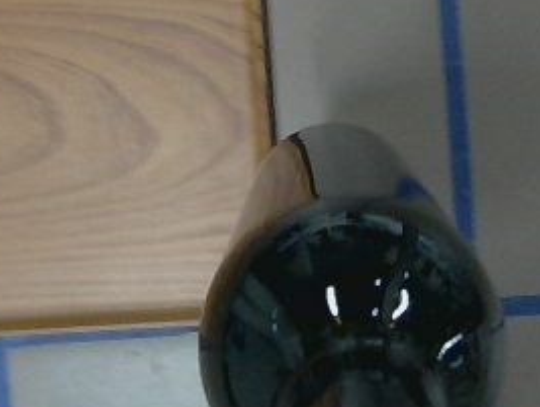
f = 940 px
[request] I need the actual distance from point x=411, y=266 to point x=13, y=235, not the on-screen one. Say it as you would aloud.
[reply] Three hundred twenty-one millimetres
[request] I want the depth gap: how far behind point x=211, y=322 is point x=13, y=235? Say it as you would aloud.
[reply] Two hundred sixty-seven millimetres
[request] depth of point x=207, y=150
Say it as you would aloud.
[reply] Four hundred sixty-nine millimetres
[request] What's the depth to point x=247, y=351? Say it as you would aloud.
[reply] Two hundred five millimetres
